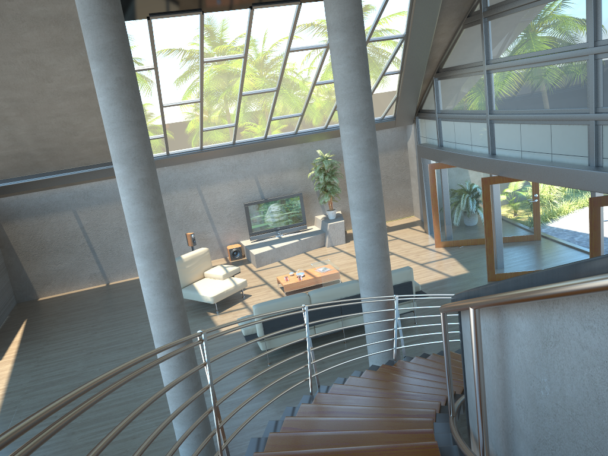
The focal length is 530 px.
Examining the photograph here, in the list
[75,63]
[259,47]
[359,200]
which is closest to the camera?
[359,200]

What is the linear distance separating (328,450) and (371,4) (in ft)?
25.4

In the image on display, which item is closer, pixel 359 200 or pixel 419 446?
pixel 419 446

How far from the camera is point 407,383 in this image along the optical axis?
4.84m

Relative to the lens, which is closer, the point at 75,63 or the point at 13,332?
the point at 75,63

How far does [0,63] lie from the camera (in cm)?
774

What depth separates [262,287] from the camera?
448 inches

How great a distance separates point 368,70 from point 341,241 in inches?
334

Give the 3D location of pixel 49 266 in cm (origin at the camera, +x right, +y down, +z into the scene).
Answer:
(-621, 95, 1284)

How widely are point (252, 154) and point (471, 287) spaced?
672 centimetres

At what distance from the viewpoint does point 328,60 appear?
997 cm

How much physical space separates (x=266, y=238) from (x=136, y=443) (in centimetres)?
788

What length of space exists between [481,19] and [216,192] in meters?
7.47

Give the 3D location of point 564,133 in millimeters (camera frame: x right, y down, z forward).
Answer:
(3936, -1428, 7941)

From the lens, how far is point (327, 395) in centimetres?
415

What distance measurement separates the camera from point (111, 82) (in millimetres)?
4698

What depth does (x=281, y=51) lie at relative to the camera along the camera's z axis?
930 centimetres

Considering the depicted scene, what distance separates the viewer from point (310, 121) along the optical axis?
40.5 ft

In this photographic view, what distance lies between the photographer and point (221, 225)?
45.5 feet

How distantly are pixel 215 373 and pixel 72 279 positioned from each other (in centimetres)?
682

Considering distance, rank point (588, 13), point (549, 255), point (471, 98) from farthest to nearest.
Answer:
point (471, 98) > point (549, 255) > point (588, 13)

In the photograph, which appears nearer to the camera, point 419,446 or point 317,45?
point 419,446

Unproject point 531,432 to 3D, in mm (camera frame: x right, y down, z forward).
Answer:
(805, 725, 1866)
